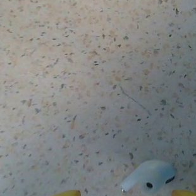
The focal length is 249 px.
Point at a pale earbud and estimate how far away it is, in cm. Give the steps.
Pixel: (148, 174)
Endpoints: (139, 165), (156, 191)
Apparent span = sqrt((156 - 139)^2 + (191 - 165)^2) = 31 px
Physical span: about 1.7 cm
Distance from the camera = focal length * physical span / apparent span = 249 * 1.7 / 31 = 13.7 cm
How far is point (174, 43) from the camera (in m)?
0.156
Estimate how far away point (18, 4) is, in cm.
20.5
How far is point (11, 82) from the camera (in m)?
0.190
